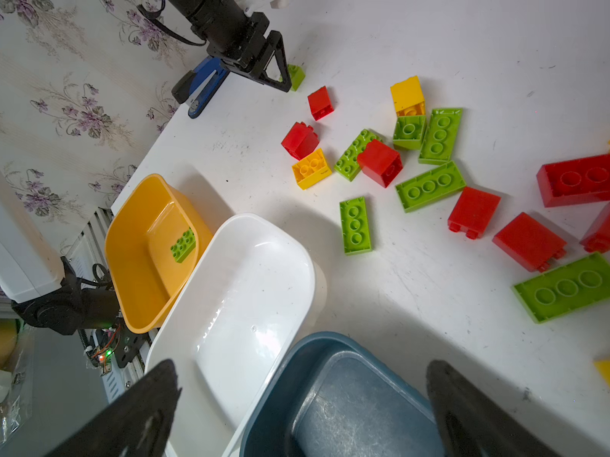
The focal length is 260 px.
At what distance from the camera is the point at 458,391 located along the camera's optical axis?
7.7 centimetres

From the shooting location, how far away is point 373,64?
0.383 m

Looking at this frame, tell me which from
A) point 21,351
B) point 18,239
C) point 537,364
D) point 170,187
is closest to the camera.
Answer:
point 537,364

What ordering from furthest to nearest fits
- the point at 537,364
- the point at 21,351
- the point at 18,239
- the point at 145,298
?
1. the point at 21,351
2. the point at 145,298
3. the point at 18,239
4. the point at 537,364

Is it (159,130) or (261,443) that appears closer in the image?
(261,443)

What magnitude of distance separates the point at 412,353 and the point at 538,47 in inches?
13.33

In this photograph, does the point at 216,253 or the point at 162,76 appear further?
the point at 162,76

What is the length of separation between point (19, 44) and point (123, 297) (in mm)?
484

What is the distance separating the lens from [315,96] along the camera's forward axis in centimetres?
39.4

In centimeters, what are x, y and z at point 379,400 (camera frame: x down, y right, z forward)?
(15.6, 7.1, 25.1)

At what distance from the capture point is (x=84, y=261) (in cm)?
59.9

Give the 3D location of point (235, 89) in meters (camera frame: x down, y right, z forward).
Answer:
(-0.270, -0.145, 0.527)

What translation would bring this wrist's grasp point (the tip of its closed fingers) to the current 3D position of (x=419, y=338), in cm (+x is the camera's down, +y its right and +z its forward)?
(5.1, 11.4, 16.0)

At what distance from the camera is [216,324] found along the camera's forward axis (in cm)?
36.5

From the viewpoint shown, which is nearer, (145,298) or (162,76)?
(145,298)

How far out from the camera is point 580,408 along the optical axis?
19.7 centimetres

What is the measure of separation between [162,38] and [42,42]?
8.62 inches

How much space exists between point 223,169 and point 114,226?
0.732ft

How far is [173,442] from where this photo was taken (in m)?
0.273

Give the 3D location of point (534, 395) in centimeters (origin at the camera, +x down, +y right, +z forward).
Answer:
(12.5, 18.2, 20.9)

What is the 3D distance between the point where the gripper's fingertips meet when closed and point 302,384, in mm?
205

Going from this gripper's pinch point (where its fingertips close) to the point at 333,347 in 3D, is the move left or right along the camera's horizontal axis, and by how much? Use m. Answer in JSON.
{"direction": "right", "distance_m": 0.033}

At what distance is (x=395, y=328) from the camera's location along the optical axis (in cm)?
26.6

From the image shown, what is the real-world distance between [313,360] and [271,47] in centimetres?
37.1

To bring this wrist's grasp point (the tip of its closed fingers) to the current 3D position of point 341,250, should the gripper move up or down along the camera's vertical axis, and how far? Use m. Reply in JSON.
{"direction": "up", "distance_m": 0.025}

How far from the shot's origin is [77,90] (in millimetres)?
530

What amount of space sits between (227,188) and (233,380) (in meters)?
0.278
